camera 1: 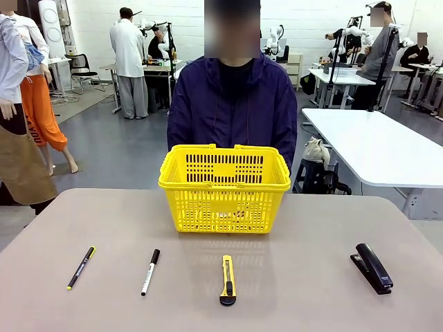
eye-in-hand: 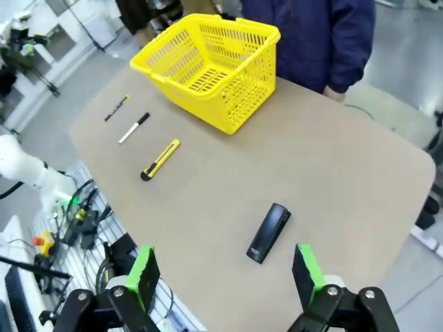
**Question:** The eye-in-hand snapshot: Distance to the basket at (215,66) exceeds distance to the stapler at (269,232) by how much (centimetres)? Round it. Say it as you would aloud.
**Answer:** Thirty-three centimetres

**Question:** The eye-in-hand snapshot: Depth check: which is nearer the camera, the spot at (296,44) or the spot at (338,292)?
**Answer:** The spot at (338,292)

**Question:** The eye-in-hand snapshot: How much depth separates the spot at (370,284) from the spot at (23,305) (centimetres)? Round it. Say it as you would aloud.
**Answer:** Thirty centimetres

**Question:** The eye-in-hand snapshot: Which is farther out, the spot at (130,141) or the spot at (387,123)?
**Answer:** The spot at (387,123)

